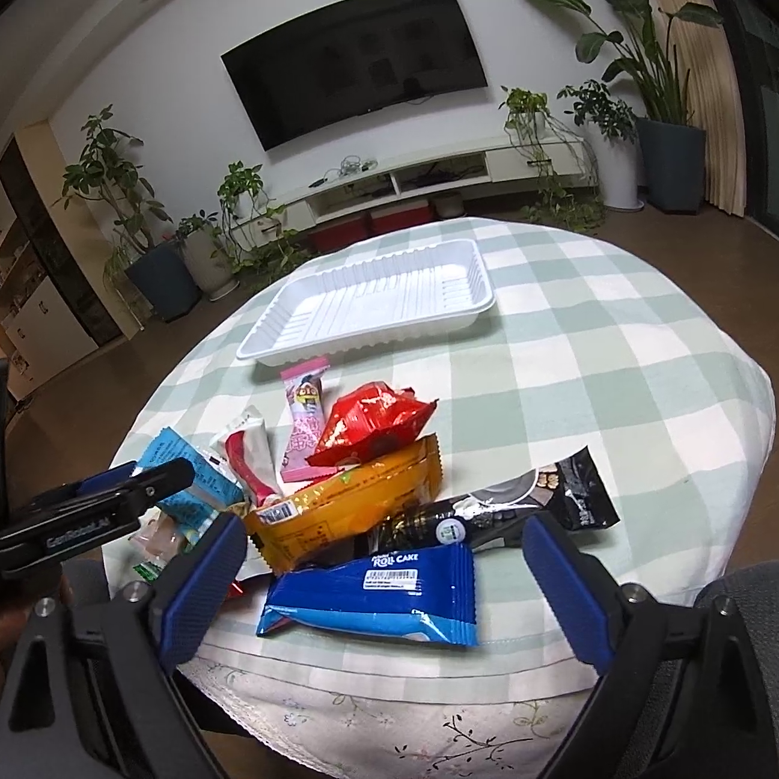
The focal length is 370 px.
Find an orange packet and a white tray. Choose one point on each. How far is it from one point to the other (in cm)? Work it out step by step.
Orange packet: pixel (343, 506), depth ≈ 18.6 cm
White tray: pixel (433, 289), depth ≈ 41.8 cm
Offset in the image plane ≈ 21.2 cm
Depth offset = 41.8 - 18.6 = 23.2 cm
Distance = sqrt(offset in the image plane^2 + depth offset^2) = sqrt(21.2^2 + 23.2^2) = 31.4 cm
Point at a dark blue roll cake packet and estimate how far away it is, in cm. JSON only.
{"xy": [416, 595], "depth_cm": 15.2}
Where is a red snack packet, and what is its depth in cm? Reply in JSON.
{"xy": [373, 422], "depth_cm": 20.5}
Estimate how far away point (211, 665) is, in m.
0.180
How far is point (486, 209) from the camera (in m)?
1.825
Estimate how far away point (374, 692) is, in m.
0.150
